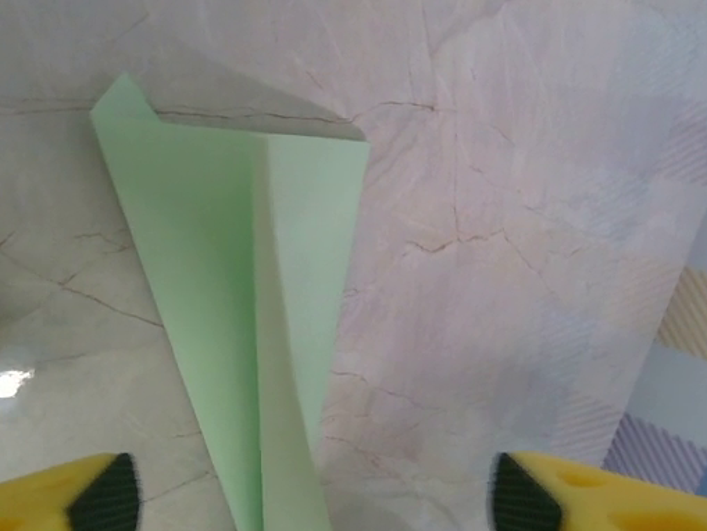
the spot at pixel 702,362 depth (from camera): 0.59 metres
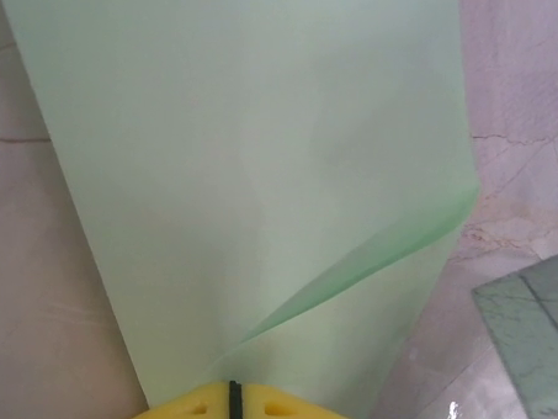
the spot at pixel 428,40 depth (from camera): 0.11 metres
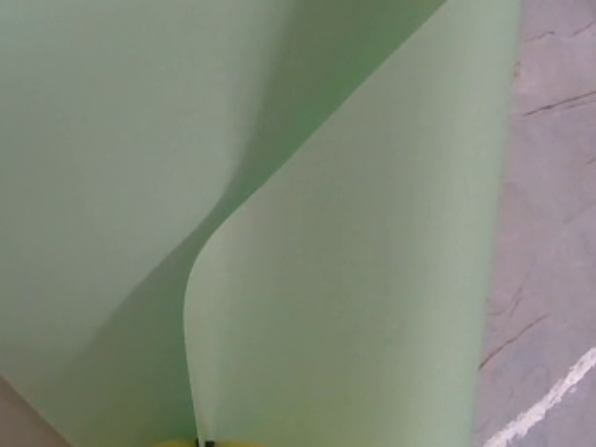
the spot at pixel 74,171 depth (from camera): 0.08 metres
